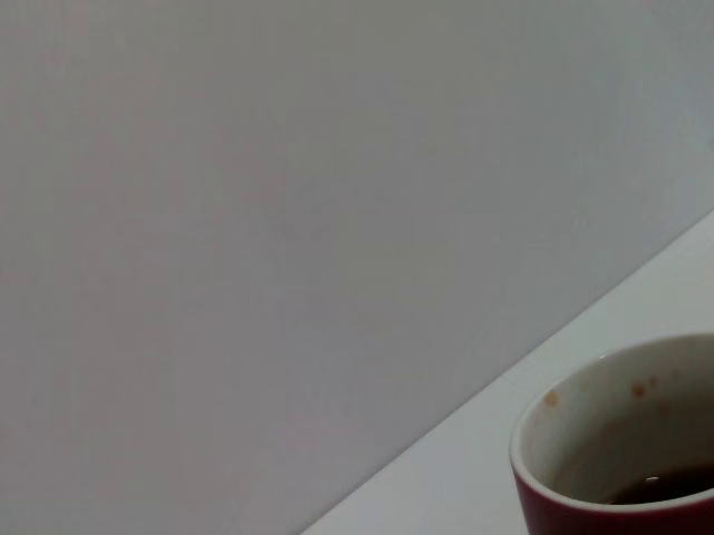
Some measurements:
(1) How far back is the spot at x=659, y=202 relative to the spot at x=391, y=295, as seen by the camera?
Options: 5.3 inches | 2.9 inches | 9.8 inches | 1.6 inches
Solution: 5.3 inches
(2) What is the Euclidean distance between the spot at x=218, y=162 and the spot at x=391, y=295?
Options: 1.7 inches | 3.1 inches | 0.9 inches | 5.7 inches
Solution: 5.7 inches
(3) What is the distance between the camera and the spot at x=218, y=162?
Options: 15.0 inches | 7.4 inches | 3.7 inches
Solution: 15.0 inches
(4) Estimate how far from the lens the spot at x=438, y=388 is.
Options: 18.9 inches | 11.2 inches
Solution: 18.9 inches
(5) Please compute the straight-line distance between the spot at x=438, y=388 and the spot at x=619, y=266.
Options: 15.0 inches | 28.0 inches | 52.5 inches | 8.0 inches
Solution: 8.0 inches
(6) In the actual world, the spot at x=268, y=297 is how far from the spot at x=659, y=202?
Options: 26.9 inches | 14.6 inches | 49.7 inches
Solution: 14.6 inches
(7) Can you tell how far the spot at x=619, y=266 is from the camera?
Options: 42.1 inches | 22.4 inches | 79.3 inches
Solution: 22.4 inches
